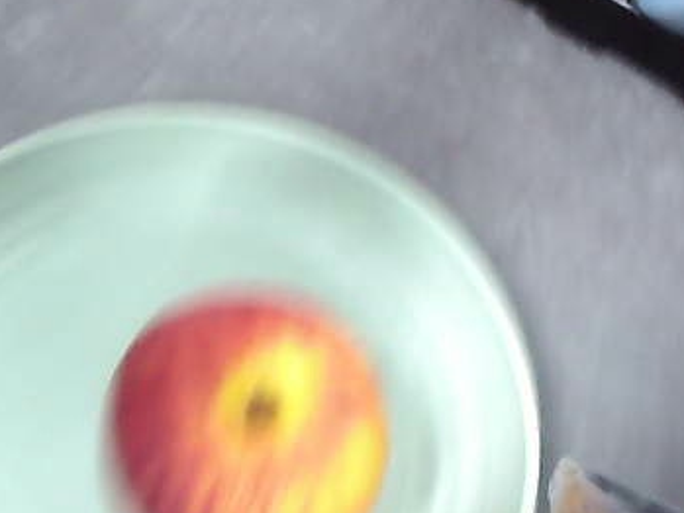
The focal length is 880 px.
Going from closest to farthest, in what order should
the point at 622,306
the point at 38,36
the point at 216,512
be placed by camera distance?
the point at 216,512
the point at 622,306
the point at 38,36

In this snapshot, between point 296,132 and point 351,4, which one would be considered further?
point 351,4

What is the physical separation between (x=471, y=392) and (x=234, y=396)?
88 mm

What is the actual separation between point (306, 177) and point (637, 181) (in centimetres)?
10.9

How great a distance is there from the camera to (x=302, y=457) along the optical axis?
0.19 metres

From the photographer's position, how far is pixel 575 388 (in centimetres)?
27.2

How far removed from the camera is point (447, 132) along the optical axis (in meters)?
0.31

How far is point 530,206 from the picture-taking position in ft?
0.98

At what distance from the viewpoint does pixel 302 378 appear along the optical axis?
0.643 feet

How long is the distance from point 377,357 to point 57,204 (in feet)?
0.38

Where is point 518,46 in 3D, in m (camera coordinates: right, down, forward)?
(0.062, -0.074, 0.327)

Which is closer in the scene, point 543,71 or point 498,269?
point 498,269

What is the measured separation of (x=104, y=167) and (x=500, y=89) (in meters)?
0.14

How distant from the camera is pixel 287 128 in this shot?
0.970 feet

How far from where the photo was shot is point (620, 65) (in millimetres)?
326

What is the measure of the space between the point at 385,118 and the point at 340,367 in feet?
0.44

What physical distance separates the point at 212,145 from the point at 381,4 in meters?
0.09

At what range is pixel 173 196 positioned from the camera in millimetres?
289

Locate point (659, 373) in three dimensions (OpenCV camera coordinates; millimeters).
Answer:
(95, 36, 276)

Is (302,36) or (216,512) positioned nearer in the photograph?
(216,512)

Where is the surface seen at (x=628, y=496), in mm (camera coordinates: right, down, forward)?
(39, 33, 123)

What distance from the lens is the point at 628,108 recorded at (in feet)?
1.04

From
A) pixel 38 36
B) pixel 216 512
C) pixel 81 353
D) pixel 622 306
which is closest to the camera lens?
pixel 216 512
